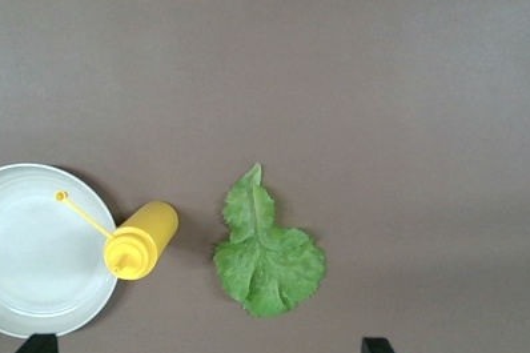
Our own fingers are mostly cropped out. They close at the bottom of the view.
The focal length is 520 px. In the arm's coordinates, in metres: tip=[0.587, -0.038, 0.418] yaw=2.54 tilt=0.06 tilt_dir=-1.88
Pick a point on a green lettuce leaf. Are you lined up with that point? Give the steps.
Green lettuce leaf: pixel (269, 267)
Where the gripper would land: (242, 195)
Gap right in the picture ≈ 0.029 m
Gap up in the picture ≈ -0.081 m
Picture right, in the arm's axes = (cos(yaw), sin(yaw)) = (cos(2.54), sin(2.54)) = (-0.824, 0.566)
Picture up, in the arm's axes = (-sin(yaw), cos(yaw)) = (-0.566, -0.824)
Move = gap right · picture right + gap up · picture up = 0.029 · (-0.824, 0.566) + (-0.081) · (-0.566, -0.824) = (0.022, 0.083) m
Goal = tip + move = (0.587, -0.038) + (0.022, 0.083) = (0.609, 0.045) m
Distance to move = √(0.022² + 0.083²) = 0.086 m
Lined up (within 0.02 m)? 0.086 ≥ 0.02, so no
